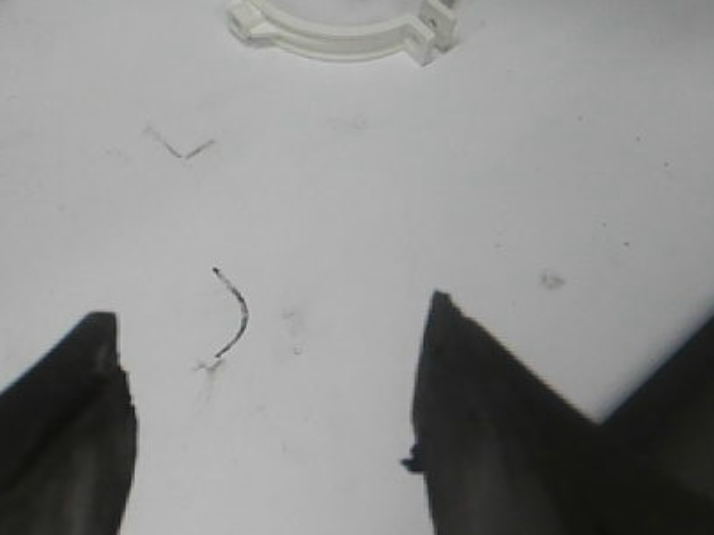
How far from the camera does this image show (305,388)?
14.33 inches

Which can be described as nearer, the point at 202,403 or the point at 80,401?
the point at 80,401

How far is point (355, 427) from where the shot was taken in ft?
1.177

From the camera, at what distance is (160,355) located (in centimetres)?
36.5

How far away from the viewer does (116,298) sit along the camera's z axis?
375 mm

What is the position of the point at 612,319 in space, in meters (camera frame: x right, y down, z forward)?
(0.109, 0.022, 0.392)

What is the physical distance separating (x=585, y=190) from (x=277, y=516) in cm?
20.7

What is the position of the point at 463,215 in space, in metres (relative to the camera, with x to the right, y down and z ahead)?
(0.049, -0.025, 0.410)

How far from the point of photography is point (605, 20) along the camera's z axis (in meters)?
0.477

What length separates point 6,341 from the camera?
1.184 ft

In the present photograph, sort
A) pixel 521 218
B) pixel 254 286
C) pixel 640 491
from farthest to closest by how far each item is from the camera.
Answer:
pixel 521 218 → pixel 254 286 → pixel 640 491

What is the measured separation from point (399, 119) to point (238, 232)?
0.103m

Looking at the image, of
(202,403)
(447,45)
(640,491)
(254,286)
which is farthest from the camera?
(447,45)

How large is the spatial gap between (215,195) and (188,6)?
12.4cm

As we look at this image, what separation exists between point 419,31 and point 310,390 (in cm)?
19.2

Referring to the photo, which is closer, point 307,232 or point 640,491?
point 640,491

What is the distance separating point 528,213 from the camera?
0.413 m

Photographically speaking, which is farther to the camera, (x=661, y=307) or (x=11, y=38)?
(x=11, y=38)

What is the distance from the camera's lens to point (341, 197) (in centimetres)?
40.9

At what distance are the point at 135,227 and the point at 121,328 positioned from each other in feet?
0.163

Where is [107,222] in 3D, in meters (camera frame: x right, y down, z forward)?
(-0.115, -0.020, 0.392)

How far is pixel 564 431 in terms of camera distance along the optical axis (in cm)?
9.0

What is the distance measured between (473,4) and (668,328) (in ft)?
0.658
